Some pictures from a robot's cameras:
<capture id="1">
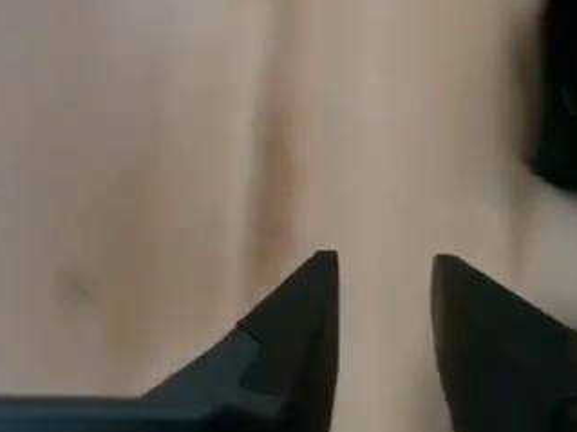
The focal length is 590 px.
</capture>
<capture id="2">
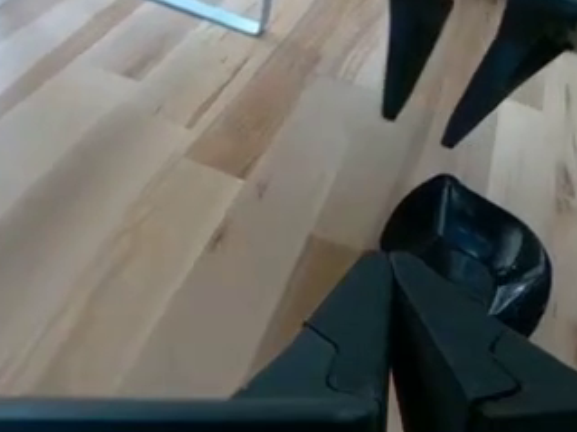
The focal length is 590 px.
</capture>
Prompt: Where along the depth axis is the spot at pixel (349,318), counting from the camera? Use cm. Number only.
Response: 7.7

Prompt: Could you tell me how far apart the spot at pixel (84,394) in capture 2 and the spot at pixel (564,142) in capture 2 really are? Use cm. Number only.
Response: 33.9

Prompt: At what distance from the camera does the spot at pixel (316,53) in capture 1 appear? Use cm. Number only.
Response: 19.9

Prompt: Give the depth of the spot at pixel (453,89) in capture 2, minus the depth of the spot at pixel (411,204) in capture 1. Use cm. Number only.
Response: 20.8

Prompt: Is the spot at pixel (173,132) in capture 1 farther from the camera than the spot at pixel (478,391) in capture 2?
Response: Yes.

